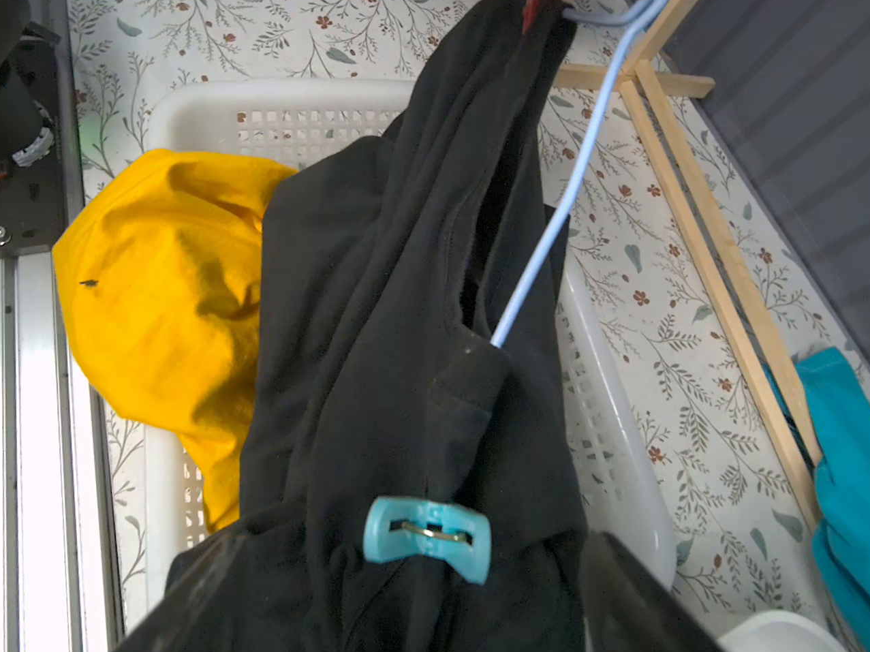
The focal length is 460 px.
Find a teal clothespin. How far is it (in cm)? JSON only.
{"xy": [413, 526], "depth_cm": 13.7}
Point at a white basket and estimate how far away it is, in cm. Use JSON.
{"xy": [287, 120], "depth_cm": 33.3}
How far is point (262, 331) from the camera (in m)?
0.241
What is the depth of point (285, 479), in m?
0.200
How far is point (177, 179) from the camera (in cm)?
25.5
